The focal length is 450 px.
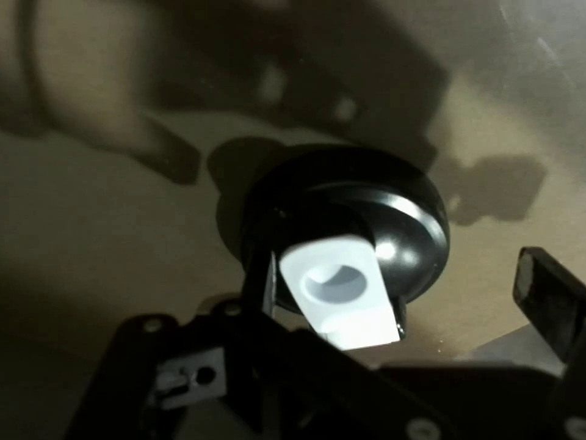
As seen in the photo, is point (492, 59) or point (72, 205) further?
point (72, 205)

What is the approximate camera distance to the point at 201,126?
17.6 centimetres

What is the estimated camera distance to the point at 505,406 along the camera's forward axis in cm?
8.3

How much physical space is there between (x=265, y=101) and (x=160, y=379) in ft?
0.349

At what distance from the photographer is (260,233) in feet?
0.581

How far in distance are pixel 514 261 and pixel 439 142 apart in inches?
3.59

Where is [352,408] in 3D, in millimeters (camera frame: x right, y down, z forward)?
(10, 32, 74)

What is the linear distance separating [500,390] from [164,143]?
0.147 m

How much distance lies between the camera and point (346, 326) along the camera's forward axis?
18.4cm

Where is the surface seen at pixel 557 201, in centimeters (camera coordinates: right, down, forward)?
(12.0, -0.8, 19.7)

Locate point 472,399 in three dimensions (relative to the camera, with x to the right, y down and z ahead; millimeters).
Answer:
(35, 35, 86)

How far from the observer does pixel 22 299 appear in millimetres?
262

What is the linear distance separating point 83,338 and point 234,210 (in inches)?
6.18

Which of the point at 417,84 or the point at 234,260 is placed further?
the point at 234,260

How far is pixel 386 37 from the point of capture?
0.149m

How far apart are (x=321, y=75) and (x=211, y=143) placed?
53 millimetres

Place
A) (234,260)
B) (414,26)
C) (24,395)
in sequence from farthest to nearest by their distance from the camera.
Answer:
(24,395) → (234,260) → (414,26)

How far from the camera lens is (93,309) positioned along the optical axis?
26.7cm

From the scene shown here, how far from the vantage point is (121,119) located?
0.575ft

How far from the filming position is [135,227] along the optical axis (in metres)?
0.217

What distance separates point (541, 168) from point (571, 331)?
8.4 centimetres

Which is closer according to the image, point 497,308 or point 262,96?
point 262,96

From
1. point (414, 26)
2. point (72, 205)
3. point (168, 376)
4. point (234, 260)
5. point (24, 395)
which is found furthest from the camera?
point (24, 395)
